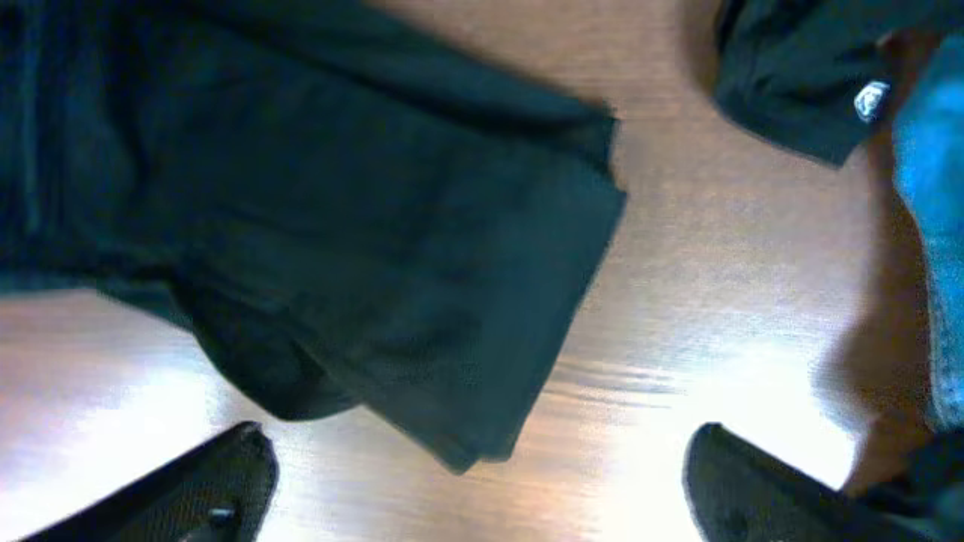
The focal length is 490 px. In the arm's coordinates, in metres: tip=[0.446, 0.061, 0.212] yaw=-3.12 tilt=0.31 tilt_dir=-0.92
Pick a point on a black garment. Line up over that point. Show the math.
Black garment: pixel (276, 164)
Where the gripper would land: (544, 265)
Gap right in the picture ≈ -0.178 m
Gap up in the picture ≈ 0.061 m
Picture right, in the arm's axes = (cos(yaw), sin(yaw)) = (cos(-3.12), sin(-3.12)) = (-1.000, -0.022)
Picture up, in the arm's axes = (-sin(yaw), cos(yaw)) = (0.022, -1.000)
Move = gap right * picture right + gap up * picture up = -0.178 * (-1.000, -0.022) + 0.061 * (0.022, -1.000) = (0.179, -0.057) m
Goal = tip + move = (0.446, 0.061) + (0.179, -0.057) = (0.625, 0.004) m
Length of the move = sqrt(0.179^2 + (-0.057)^2) = 0.188 m
Lined up before moving (within 0.02 m)? 0.188 >= 0.02, so no
